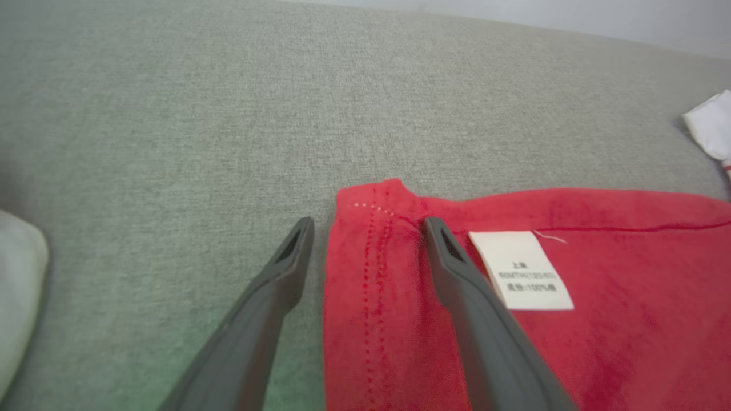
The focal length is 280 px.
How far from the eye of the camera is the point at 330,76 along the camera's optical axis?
0.468 ft

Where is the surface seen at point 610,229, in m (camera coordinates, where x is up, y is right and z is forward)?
(-0.013, 0.102, 0.112)

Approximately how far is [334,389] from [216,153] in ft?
0.303

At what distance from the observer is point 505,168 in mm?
127

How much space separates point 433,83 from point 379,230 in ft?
0.324

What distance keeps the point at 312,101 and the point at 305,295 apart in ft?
0.286

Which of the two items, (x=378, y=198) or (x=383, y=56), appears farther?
(x=383, y=56)

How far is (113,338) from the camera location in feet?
0.246

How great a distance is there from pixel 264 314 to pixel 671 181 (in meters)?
0.209

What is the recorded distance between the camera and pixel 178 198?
3.84 inches

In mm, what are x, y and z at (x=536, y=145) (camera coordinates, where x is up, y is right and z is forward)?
(26, 86, 138)

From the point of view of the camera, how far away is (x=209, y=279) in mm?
86

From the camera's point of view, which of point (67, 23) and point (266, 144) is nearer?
point (266, 144)

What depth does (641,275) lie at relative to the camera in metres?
0.101

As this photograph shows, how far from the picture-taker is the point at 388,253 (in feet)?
0.306

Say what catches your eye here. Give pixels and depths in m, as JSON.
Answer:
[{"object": "label", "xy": [522, 268], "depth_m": 0.092}, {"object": "red hem", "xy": [371, 274], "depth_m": 0.088}]

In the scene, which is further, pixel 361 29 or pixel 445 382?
pixel 361 29

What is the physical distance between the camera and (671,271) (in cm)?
10.3
